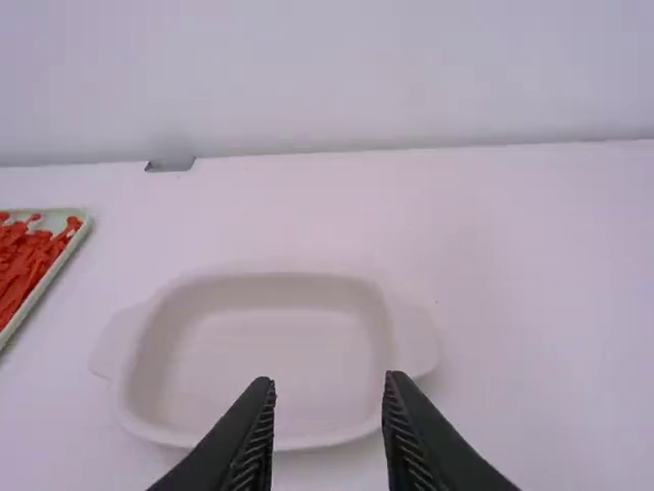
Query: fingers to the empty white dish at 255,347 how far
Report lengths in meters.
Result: 0.237 m.
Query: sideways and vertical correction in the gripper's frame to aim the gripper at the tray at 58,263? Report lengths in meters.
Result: Left 0.267 m, down 0.109 m.
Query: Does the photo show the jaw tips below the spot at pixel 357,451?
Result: No.
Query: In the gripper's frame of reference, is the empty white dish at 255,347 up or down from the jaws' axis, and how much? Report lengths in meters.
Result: Down 0.137 m.
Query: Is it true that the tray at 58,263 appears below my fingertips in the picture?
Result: No.
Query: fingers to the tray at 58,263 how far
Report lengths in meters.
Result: 0.398 m.
